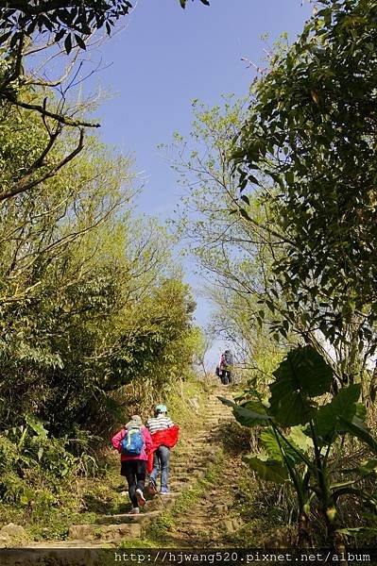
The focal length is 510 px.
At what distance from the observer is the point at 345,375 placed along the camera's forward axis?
651 centimetres

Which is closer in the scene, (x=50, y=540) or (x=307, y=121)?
(x=307, y=121)

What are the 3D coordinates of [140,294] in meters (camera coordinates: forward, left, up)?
(12.02, 1.13, -0.28)

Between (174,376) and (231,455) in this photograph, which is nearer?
(231,455)

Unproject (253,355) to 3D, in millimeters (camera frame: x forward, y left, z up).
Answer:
(10039, -1277, -1416)

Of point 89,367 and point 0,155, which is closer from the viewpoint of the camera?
point 0,155

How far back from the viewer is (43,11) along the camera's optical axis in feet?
7.25

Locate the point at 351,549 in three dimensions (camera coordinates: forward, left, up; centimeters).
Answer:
(529, -168, -276)

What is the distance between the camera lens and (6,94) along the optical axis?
8.60 feet

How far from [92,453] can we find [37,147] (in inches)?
261

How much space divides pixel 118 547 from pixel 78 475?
3.93 metres

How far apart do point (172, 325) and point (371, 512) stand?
287 inches

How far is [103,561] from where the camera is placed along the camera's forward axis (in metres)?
5.54

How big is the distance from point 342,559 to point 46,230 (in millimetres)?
6826

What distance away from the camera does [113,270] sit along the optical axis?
10516 millimetres

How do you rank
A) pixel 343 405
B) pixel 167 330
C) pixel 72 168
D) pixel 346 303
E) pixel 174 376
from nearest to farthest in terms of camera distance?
pixel 346 303, pixel 343 405, pixel 72 168, pixel 167 330, pixel 174 376

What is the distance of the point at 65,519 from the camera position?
8008mm

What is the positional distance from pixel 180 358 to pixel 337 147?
10326 millimetres

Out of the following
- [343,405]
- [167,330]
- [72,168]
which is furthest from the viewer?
[167,330]

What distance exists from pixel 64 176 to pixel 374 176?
7.35m

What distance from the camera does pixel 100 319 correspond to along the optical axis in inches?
406

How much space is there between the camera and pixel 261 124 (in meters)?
2.79

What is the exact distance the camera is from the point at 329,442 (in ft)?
13.6
